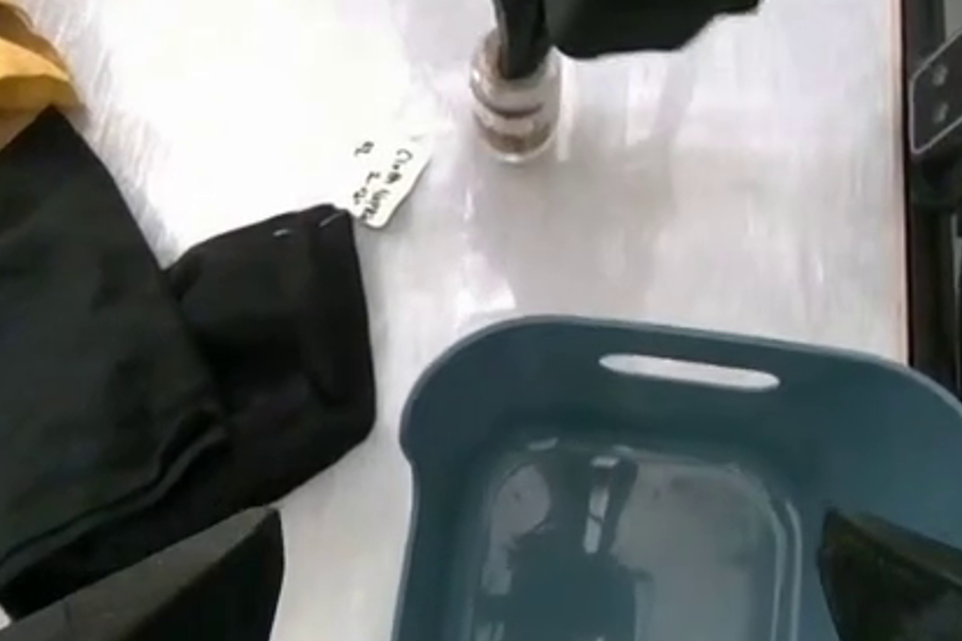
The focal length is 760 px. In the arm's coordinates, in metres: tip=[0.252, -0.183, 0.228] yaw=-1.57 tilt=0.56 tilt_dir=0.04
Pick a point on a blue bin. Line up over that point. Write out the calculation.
Blue bin: at (707, 389)
Spot straight below the gripper: (530, 565)
Error right in the picture ≈ 0.068 m
Error up in the picture ≈ 0.065 m
Picture right, in the arm's axes = (cos(yaw), sin(yaw)) = (cos(-1.57), sin(-1.57)) = (0.001, -1.000)
Picture up, in the arm's axes = (-sin(yaw), cos(yaw)) = (1.000, 0.001)
Move = error right · picture right + error up · picture up = 0.068 · (0.001, -1.000) + 0.065 · (1.000, 0.001) = (0.065, -0.068) m
New position = tip + move = (0.252, -0.183) + (0.065, -0.068) = (0.317, -0.251) m
Distance to move = √(0.065² + (-0.068)²) = 0.094 m
Lined up to begin with (within 0.02 m)? 0.094 ≥ 0.02, so no
